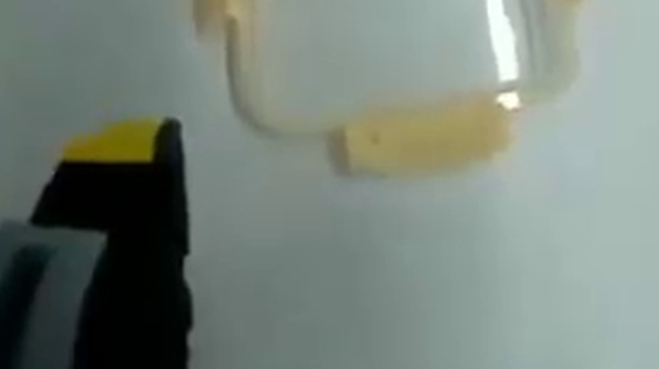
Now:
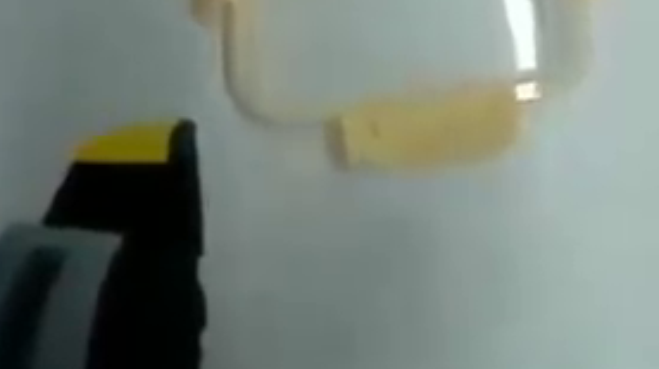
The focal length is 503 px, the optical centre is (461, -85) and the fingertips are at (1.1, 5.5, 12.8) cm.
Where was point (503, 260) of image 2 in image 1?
[496, 260]
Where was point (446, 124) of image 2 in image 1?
[441, 132]
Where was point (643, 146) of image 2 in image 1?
[627, 149]
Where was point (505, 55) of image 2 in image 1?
[490, 67]
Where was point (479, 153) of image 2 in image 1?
[472, 160]
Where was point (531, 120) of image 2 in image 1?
[520, 127]
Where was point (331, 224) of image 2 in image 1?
[334, 229]
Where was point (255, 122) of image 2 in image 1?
[260, 133]
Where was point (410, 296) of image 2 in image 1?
[409, 295]
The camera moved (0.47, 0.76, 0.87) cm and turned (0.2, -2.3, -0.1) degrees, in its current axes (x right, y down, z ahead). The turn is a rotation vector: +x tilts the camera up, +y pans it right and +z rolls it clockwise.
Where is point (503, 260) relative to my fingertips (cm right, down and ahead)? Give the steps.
In image 1: (496, 260)
Lens distortion: noticeable, but triangulation still works here
Without the rotation = (496, 260) rotated by (-0.2, 2.3, 0.1) degrees = (516, 264)
Shift in x = 516 − 503 = 13 px
Pixels from centre = 516 − 461 = 55 px
Depth = (focal length × move right − pixels from centre × move ahead) / shift = (503 × 0.47 − 55 × 0.87) / 13 = (236.41 − 47.85) / 13 = 188.56 / 13 = 14.5 cm
Right of the camera ≈ 1.5 cm
Down from the camera ≈ 12.0 cm
From the fingertips = (right, down, depth) − fingertips = (1.5, 12.0, 14.5) − (1.1, 5.5, 12.8) = (0.4, 6.5, 1.7) cm
Is that point where the fingertips would close? no
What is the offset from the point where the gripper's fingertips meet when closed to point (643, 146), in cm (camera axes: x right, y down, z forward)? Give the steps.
In image 1: (627, 149)
Lens distortion: too large to triangulate
Depth ≈ 18.3 cm
Right of the camera ≈ 7.5 cm
Down from the camera ≈ 9.6 cm
From the fingertips = (right, down, depth) − fingertips = (7.5, 9.6, 18.3) − (1.1, 5.5, 12.8) = (6.4, 4.1, 5.5) cm
Is that point where the fingertips would close? no
